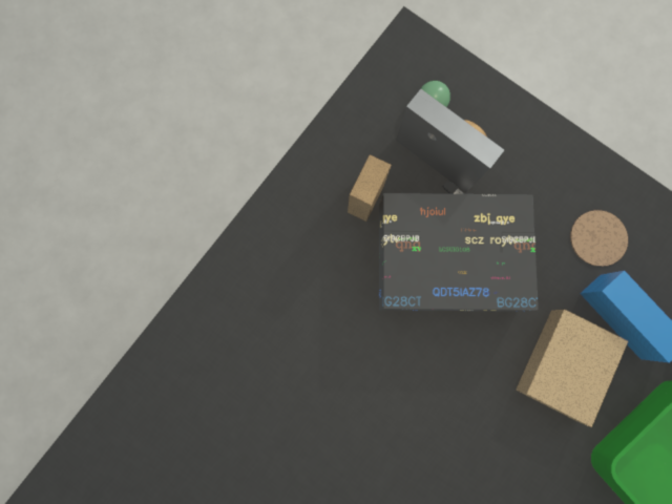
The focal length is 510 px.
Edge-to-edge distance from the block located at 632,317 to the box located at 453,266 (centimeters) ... 10
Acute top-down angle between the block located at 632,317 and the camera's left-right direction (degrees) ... 49
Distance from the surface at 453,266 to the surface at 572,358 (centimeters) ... 22
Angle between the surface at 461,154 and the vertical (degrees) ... 1
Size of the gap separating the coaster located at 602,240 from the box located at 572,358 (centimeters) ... 9
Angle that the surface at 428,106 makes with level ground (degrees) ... 0
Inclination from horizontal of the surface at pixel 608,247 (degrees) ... 0
